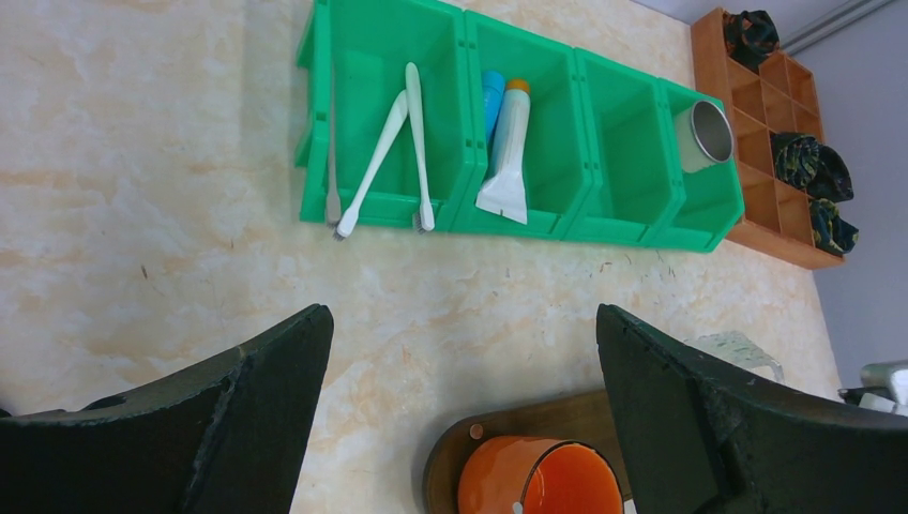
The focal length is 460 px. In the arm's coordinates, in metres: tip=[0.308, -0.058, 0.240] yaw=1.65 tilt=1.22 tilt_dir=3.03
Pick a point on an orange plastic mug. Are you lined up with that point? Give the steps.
Orange plastic mug: pixel (502, 489)
Spot straight below the gripper: (321, 365)
Gap right in the picture ≈ 0.102 m
Gap up in the picture ≈ -0.078 m
Picture right, in the arm's axes = (cos(yaw), sin(yaw)) = (cos(1.65), sin(1.65)) = (-0.079, 0.997)
Picture up, in the arm's axes = (-sin(yaw), cos(yaw)) = (-0.997, -0.079)
Move = gap right · picture right + gap up · picture up = 0.102 · (-0.079, 0.997) + (-0.078) · (-0.997, -0.079) = (0.070, 0.108) m
Target = tip + move = (0.308, -0.058) + (0.070, 0.108) = (0.378, 0.050) m
Distance to move = √(0.070² + 0.108²) = 0.129 m
Lined up (within 0.02 m)? 0.129 ≥ 0.02, so no
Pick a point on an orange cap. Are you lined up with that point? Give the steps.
Orange cap: pixel (515, 85)
Spot straight below the gripper: (321, 365)
Gap right in the picture ≈ 0.156 m
Gap up in the picture ≈ 0.275 m
Picture right, in the arm's axes = (cos(yaw), sin(yaw)) = (cos(1.65), sin(1.65)) = (-0.079, 0.997)
Picture up, in the arm's axes = (-sin(yaw), cos(yaw)) = (-0.997, -0.079)
Move = gap right · picture right + gap up · picture up = 0.156 · (-0.079, 0.997) + 0.275 · (-0.997, -0.079) = (-0.286, 0.134) m
Target = tip + move = (0.308, -0.058) + (-0.286, 0.134) = (0.022, 0.076) m
Distance to move = √((-0.286)² + 0.134²) = 0.316 m
Lined up (within 0.02 m)? 0.316 ≥ 0.02, so no
